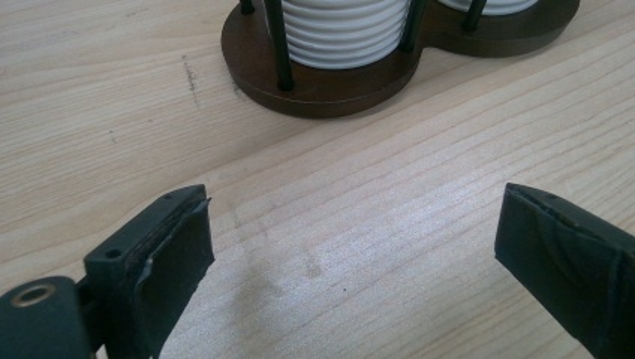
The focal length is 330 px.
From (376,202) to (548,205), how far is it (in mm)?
69

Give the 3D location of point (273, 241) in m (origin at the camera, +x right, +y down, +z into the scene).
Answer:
(-0.018, 0.025, 0.130)

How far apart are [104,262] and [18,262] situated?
10.9cm

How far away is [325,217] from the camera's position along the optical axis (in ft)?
0.441

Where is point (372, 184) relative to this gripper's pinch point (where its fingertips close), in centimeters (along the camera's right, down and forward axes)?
(1.4, -0.5, 2.8)

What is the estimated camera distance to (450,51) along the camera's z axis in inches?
7.01

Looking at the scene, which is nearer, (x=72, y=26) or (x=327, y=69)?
(x=327, y=69)

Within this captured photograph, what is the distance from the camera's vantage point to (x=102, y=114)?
163mm

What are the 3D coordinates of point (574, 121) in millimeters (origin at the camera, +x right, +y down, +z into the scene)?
(124, -28, 156)

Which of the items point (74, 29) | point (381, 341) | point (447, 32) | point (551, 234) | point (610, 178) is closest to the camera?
point (551, 234)

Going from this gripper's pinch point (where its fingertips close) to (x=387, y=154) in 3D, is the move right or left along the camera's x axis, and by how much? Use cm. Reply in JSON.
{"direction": "right", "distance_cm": 2.2}

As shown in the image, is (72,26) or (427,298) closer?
(427,298)

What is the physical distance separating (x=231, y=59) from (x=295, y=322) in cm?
12.7

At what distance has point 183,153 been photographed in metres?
0.151

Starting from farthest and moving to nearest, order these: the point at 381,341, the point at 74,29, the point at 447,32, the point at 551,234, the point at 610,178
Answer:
1. the point at 74,29
2. the point at 447,32
3. the point at 610,178
4. the point at 381,341
5. the point at 551,234

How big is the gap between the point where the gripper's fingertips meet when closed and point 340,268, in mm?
29

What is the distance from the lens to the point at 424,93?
166 mm

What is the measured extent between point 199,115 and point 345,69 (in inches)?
2.96

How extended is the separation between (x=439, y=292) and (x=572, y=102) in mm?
123

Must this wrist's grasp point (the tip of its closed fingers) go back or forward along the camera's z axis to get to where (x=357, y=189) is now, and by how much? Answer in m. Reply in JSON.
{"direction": "forward", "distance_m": 0.027}

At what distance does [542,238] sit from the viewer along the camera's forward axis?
0.249 feet

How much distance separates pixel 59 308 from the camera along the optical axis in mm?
52

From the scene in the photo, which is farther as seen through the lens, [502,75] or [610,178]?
[502,75]

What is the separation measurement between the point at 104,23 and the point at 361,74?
16.5 cm

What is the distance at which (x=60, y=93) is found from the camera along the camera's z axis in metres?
0.171

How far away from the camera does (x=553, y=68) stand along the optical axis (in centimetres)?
17.4

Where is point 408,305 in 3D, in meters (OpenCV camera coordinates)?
(0.033, 0.046, 0.117)
